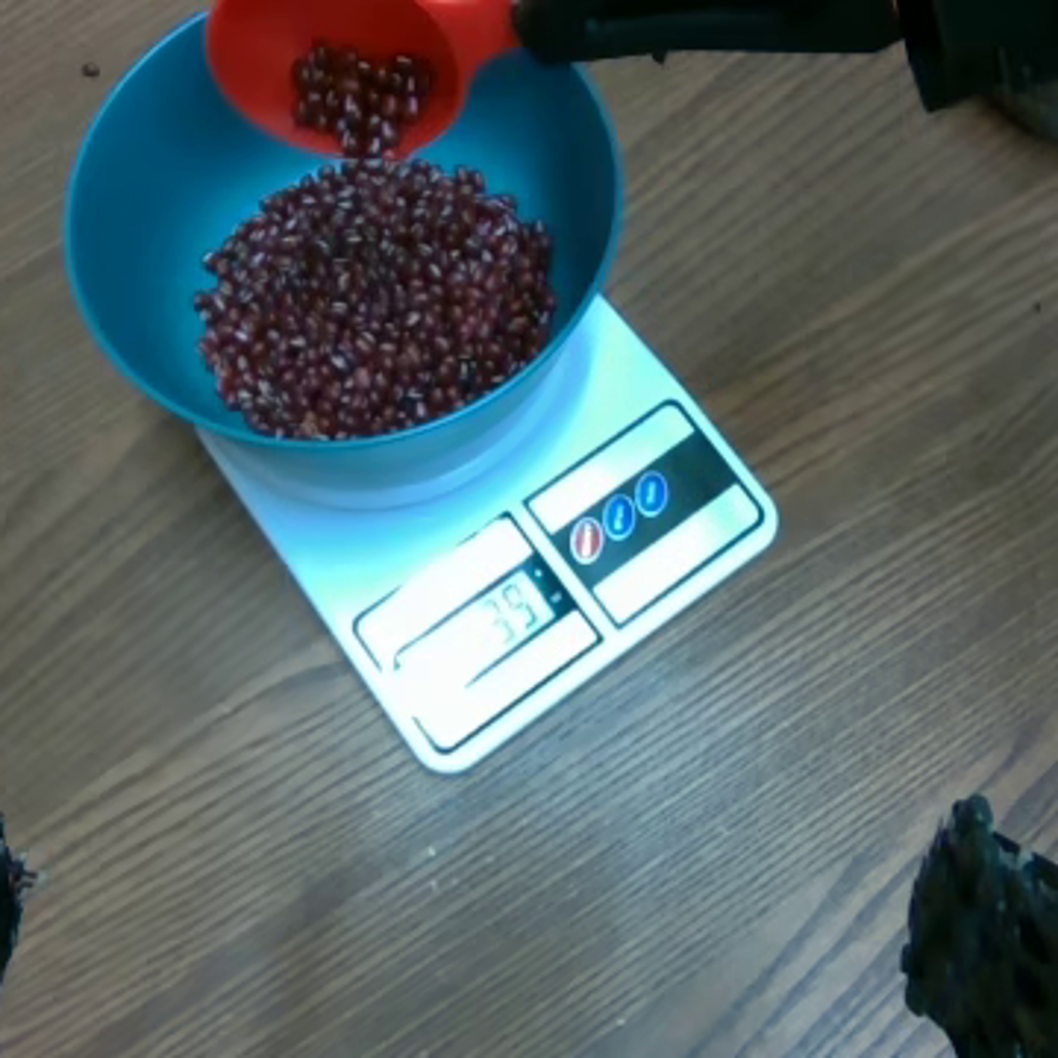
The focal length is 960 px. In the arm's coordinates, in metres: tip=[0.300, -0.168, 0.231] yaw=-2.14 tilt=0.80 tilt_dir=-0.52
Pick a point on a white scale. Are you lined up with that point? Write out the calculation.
White scale: pixel (492, 574)
Where the gripper would land if lowered straight down: (509, 869)
Offset right in the picture ≈ -0.005 m
Offset up in the picture ≈ 0.097 m
Picture right, in the arm's axes = (cos(yaw), sin(yaw)) = (cos(-2.14), sin(-2.14)) = (-0.539, -0.842)
Picture up, in the arm's axes = (-sin(yaw), cos(yaw)) = (0.842, -0.539)
Move = offset right × picture right + offset up × picture up = -0.005 × (-0.539, -0.842) + 0.097 × (0.842, -0.539) = (0.084, -0.048) m
Goal = tip + move = (0.300, -0.168) + (0.084, -0.048) = (0.384, -0.216) m
Distance to move = √(0.084² + (-0.048)²) = 0.097 m
Lined up (within 0.02 m)? 0.097 ≥ 0.02, so no
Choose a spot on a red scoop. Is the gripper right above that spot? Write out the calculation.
Red scoop: pixel (271, 42)
Where the gripper would land if lowered straight down: (509, 869)
Offset right in the picture ≈ -0.059 m
Offset up in the picture ≈ 0.203 m
Picture right, in the arm's axes = (cos(yaw), sin(yaw)) = (cos(-2.14), sin(-2.14)) = (-0.539, -0.842)
Picture up, in the arm's axes = (-sin(yaw), cos(yaw)) = (0.842, -0.539)
Move = offset right × picture right + offset up × picture up = -0.059 × (-0.539, -0.842) + 0.203 × (0.842, -0.539) = (0.203, -0.060) m
Goal = tip + move = (0.300, -0.168) + (0.203, -0.060) = (0.503, -0.228) m
Distance to move = √(0.203² + (-0.060)²) = 0.212 m
Lined up (within 0.02 m)? 0.212 ≥ 0.02, so no
